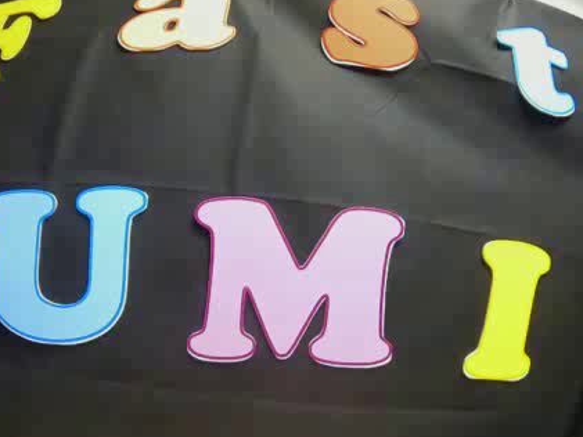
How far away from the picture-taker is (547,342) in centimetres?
78.9

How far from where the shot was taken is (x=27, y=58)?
85.8 centimetres

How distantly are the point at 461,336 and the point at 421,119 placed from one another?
48.7cm

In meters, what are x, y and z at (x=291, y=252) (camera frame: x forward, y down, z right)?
(0.784, 0.066, 0.000)

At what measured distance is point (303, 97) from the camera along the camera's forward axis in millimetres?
849

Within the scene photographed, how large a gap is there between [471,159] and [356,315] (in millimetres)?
425

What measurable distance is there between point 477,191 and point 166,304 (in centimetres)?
62.7

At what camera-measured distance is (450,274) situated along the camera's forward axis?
31.35 inches

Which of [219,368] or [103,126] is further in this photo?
[103,126]

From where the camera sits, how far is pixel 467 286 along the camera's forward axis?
2.606ft

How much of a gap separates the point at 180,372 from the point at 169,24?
82.2cm

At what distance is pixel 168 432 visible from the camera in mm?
710

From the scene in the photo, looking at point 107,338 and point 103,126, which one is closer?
point 107,338

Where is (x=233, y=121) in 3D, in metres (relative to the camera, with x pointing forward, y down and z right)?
(0.830, -0.213, -0.105)

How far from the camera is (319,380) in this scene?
2.419ft

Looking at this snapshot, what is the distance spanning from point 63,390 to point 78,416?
65mm

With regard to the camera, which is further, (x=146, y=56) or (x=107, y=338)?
(x=146, y=56)

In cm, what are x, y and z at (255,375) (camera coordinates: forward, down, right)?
(73.4, 30.7, -6.3)

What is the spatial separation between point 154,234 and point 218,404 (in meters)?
0.364

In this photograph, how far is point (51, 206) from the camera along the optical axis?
78.0 centimetres

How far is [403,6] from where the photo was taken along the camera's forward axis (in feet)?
3.067
